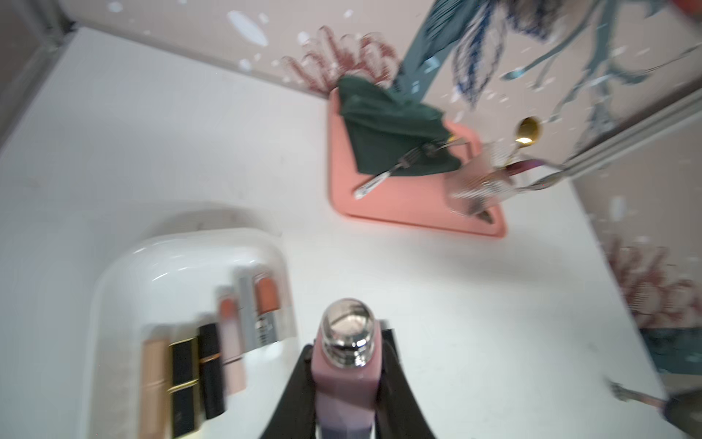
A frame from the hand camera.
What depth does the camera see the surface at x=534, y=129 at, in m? Maybe 0.413 meters.
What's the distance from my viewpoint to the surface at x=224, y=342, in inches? About 10.2 inches from the camera.
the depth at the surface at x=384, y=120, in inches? About 19.4 inches.
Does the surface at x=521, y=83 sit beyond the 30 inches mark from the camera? No.
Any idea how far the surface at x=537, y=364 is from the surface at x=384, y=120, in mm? Around 489 millimeters, point to point.
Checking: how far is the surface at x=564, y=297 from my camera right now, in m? The surface at x=564, y=297 sits about 0.509 meters away.
